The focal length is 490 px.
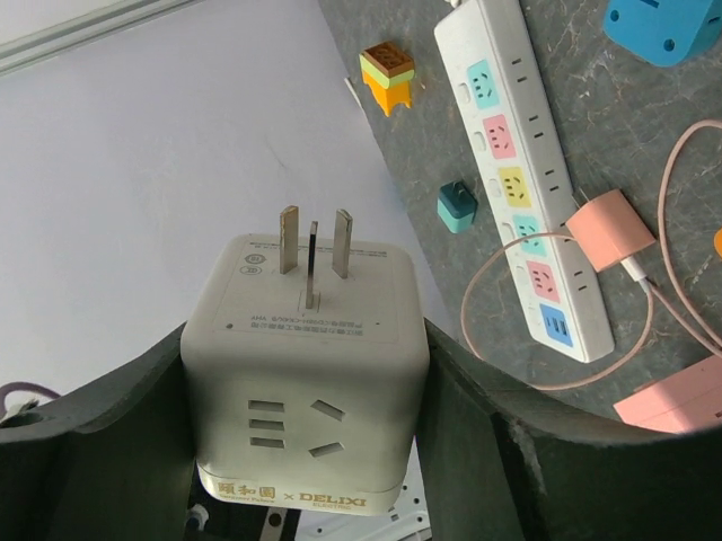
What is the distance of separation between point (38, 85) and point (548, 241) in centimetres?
80.0

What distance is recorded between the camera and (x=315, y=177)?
0.835 m

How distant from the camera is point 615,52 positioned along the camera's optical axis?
301 millimetres

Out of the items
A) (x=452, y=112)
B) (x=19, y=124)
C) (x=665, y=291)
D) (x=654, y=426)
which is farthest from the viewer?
(x=19, y=124)

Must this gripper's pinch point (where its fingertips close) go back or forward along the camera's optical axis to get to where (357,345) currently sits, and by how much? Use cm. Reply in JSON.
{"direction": "back", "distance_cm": 4.3}

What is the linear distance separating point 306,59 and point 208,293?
0.799 m

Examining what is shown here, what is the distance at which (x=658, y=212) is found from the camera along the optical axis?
31.9cm

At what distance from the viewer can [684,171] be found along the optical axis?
29.4 centimetres

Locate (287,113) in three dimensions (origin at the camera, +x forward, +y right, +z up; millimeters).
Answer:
(822, -127, 268)

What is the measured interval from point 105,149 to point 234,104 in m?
0.225

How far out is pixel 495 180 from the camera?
0.427 meters

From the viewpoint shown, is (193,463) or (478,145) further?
(478,145)

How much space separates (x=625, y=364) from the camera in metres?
0.422

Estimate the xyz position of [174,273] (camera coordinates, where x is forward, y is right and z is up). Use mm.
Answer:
(793, -315, -5)

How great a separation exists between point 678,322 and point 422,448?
29.1 cm

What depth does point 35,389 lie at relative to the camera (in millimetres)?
758

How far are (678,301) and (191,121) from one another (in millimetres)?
719

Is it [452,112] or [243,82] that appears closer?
[452,112]

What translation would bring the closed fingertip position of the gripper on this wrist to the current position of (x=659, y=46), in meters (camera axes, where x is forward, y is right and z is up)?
(0.109, 0.164, 0.129)

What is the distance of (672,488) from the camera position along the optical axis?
0.153 ft

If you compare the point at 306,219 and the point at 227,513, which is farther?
the point at 306,219

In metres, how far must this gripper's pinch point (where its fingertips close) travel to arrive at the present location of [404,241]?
0.732

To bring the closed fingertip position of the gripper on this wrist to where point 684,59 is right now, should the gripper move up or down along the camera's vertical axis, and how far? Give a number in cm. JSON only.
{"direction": "up", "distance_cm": 12.0}

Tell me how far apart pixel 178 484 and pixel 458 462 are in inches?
2.48

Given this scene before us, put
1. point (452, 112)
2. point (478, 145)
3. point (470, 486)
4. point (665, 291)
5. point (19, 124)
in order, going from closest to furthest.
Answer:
point (470, 486) < point (665, 291) < point (478, 145) < point (452, 112) < point (19, 124)

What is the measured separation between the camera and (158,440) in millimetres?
94

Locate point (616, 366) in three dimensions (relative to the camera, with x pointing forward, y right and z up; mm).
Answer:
(407, 201, -77)
